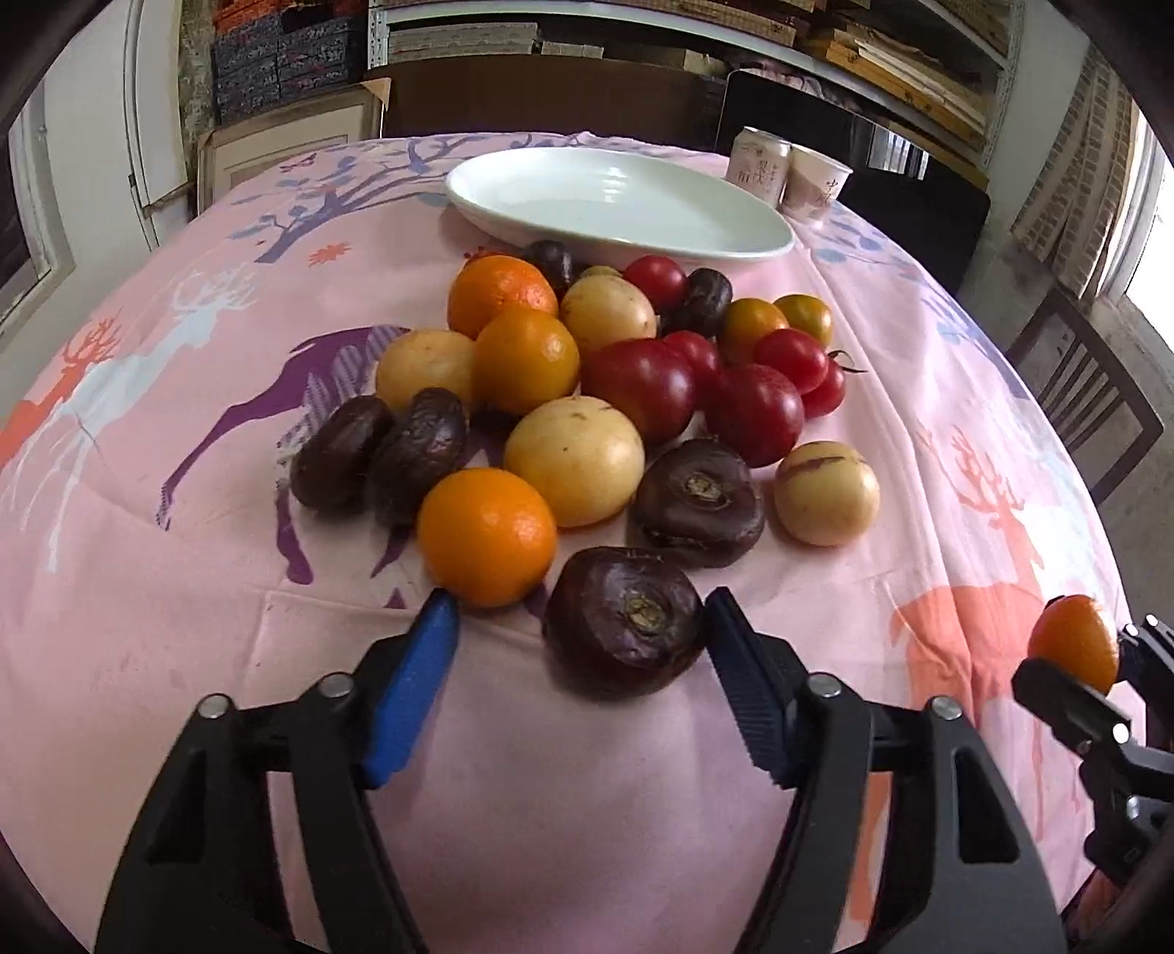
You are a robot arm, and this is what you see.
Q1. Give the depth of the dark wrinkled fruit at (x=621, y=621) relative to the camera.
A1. ~10.6 centimeters.

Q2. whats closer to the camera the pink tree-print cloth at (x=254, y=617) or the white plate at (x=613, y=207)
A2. The pink tree-print cloth.

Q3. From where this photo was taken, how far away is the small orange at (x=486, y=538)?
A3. ~10.8 centimeters.

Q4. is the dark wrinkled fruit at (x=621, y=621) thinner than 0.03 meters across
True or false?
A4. False.

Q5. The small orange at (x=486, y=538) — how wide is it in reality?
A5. ~3.5 centimeters.

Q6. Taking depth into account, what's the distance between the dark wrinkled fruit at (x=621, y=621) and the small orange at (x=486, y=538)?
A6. ~3.8 centimeters.

